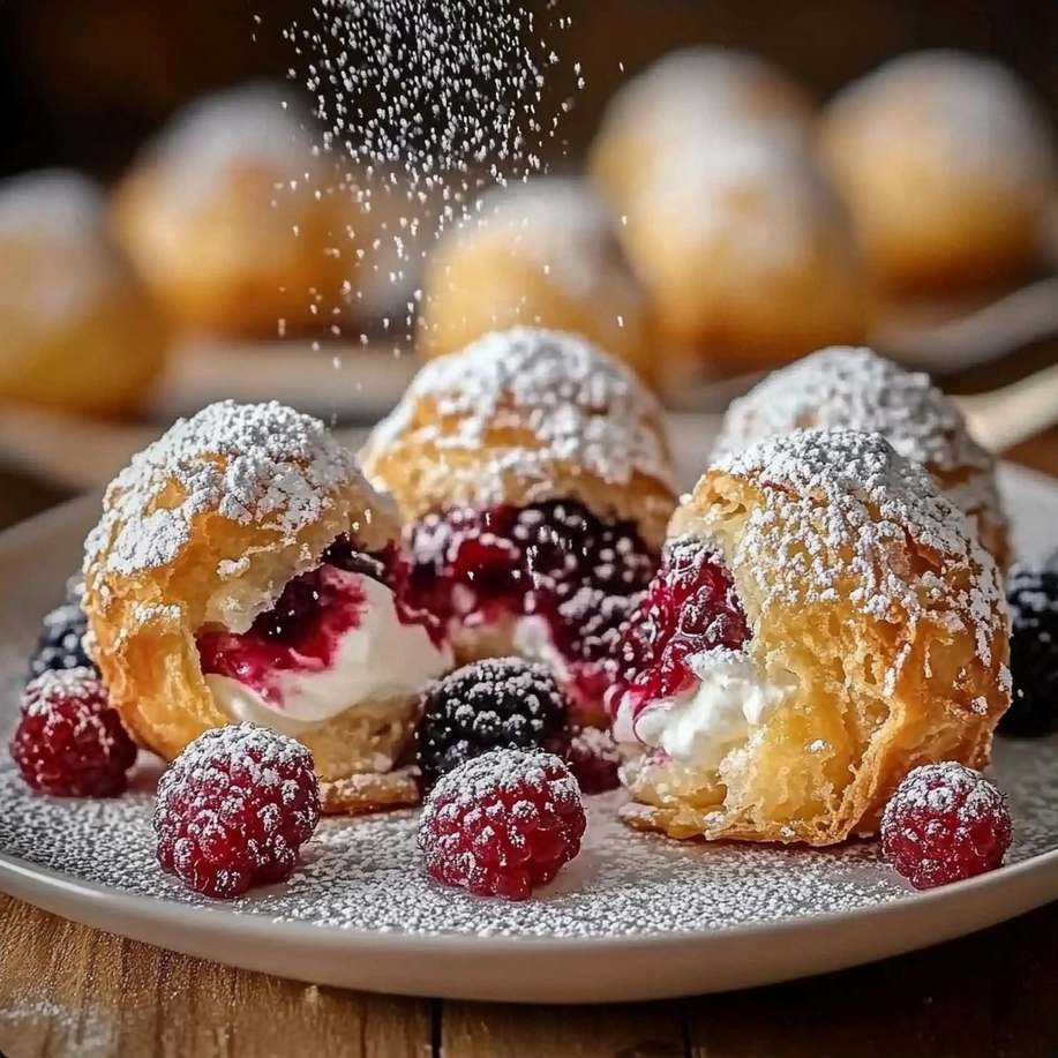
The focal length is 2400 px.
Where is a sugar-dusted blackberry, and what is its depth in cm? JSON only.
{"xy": [489, 713], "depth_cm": 35.2}
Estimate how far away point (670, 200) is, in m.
0.604
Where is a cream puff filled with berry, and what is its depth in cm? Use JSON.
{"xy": [808, 645], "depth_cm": 33.1}
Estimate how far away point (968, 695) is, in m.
0.332
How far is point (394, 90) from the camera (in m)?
0.409
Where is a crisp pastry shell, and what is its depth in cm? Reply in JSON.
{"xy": [833, 688], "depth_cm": 33.1}
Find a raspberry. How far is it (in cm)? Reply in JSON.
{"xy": [676, 627], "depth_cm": 34.7}
